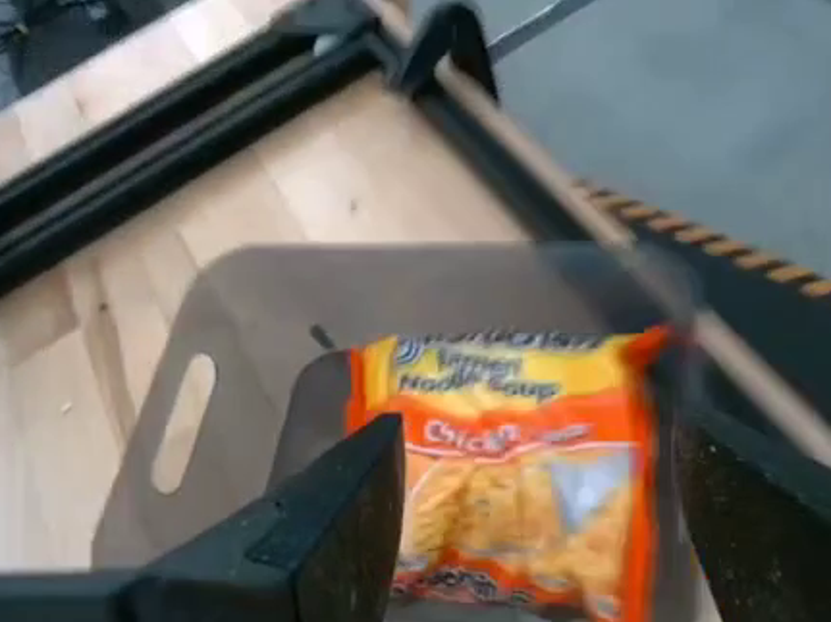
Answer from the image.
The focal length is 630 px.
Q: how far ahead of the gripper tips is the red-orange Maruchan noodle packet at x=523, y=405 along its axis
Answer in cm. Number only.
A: 9.8
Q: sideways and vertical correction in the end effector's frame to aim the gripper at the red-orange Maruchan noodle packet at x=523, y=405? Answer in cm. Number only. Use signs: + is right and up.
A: [0.6, -4.0]
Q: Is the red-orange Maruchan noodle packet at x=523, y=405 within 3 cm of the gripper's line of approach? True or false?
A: false
